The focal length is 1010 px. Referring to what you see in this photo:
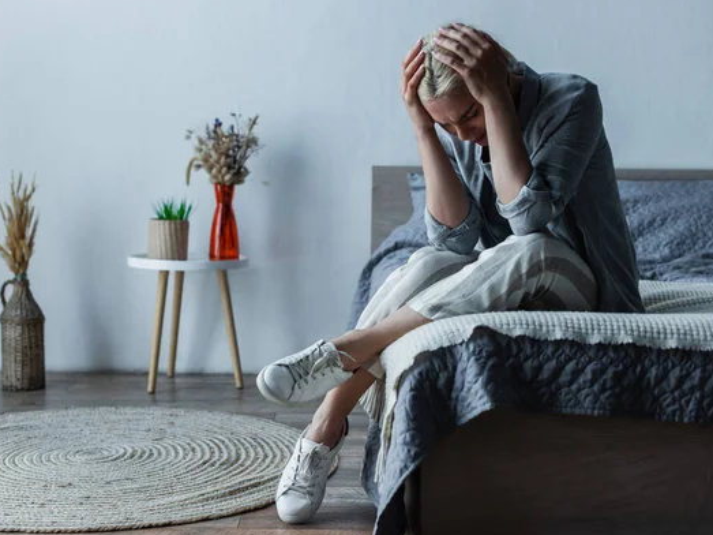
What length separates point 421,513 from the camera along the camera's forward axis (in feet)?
5.37

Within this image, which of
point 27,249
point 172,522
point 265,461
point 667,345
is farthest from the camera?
point 27,249

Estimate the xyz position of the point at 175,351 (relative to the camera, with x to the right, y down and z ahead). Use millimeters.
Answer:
(-622, 288, 3470)

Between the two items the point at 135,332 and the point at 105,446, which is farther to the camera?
the point at 135,332

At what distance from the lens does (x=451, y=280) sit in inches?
71.5

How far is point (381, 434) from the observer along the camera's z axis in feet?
6.27

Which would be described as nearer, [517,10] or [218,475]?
[218,475]

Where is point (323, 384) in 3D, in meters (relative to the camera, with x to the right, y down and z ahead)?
(-0.06, 0.20, 1.77)

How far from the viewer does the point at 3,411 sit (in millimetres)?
2970

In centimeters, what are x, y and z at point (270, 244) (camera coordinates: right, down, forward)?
(-31, -8, 361)

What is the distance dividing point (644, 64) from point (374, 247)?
1.13 meters

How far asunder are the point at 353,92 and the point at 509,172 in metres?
1.82

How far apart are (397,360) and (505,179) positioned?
390mm

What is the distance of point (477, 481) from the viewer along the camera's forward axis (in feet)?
5.37

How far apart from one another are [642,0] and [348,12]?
1020mm

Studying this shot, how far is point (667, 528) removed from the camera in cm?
166

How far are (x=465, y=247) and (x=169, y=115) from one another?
1.80 metres

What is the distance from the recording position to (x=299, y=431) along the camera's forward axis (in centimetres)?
270

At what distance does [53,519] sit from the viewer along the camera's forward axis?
1973mm

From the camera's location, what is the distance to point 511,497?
1648mm

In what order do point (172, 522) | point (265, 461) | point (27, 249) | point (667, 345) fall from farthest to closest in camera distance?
point (27, 249) > point (265, 461) > point (172, 522) > point (667, 345)

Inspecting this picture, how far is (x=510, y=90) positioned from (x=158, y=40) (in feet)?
6.37
